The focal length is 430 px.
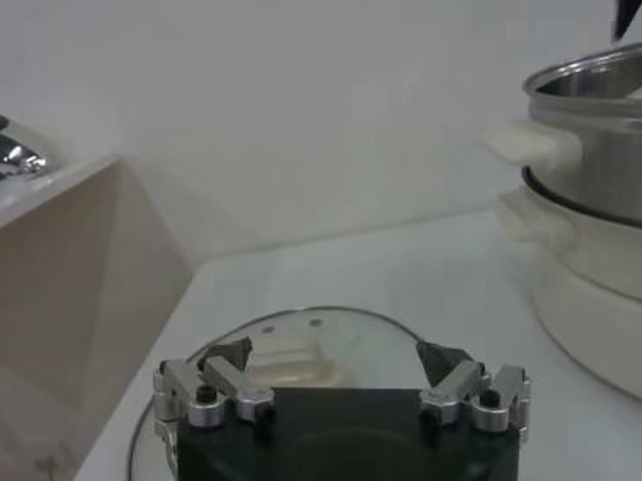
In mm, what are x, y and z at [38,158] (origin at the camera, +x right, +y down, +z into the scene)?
(-382, -110, 576)

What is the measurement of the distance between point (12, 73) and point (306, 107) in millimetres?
414

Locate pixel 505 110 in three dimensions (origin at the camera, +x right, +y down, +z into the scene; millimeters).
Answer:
(254, -179, 592)

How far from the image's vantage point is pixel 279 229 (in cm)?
68.5

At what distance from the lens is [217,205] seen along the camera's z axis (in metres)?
0.672

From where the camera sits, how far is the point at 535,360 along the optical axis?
369mm

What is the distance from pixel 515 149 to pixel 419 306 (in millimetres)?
235

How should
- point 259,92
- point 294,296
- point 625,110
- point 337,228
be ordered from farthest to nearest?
point 337,228, point 259,92, point 294,296, point 625,110

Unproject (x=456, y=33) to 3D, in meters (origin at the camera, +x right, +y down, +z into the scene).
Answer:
(0.175, -0.267, 0.552)

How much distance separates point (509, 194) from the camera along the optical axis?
1.197 feet

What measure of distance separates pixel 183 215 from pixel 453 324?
447 millimetres

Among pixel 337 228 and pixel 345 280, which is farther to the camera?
pixel 337 228

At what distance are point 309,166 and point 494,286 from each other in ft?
1.019

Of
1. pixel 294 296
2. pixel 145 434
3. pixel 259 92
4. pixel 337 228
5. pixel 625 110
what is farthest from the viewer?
pixel 337 228

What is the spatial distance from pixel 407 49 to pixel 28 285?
0.732 m

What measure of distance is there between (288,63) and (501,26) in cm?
27.8

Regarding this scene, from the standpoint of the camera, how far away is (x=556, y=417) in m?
0.316

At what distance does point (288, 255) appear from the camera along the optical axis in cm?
66.0

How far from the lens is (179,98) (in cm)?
60.3

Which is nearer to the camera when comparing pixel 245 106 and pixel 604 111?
pixel 604 111

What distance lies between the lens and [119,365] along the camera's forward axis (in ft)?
2.694

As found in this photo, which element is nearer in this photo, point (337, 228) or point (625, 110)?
point (625, 110)

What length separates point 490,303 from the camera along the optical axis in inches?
17.83
